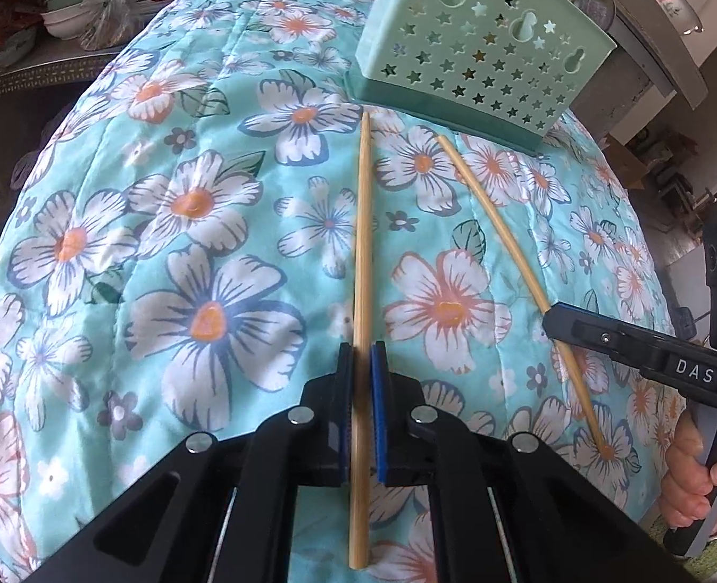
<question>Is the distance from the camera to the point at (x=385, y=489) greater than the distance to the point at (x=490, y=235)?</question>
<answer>no</answer>
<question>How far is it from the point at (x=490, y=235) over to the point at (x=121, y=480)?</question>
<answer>approximately 216 mm</answer>
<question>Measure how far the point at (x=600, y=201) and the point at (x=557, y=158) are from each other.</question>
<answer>approximately 68 mm</answer>
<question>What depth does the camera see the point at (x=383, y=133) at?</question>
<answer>approximately 187 mm</answer>
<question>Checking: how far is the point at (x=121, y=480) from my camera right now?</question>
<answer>approximately 75 mm</answer>
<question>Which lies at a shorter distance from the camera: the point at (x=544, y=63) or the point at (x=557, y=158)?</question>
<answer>the point at (x=544, y=63)</answer>
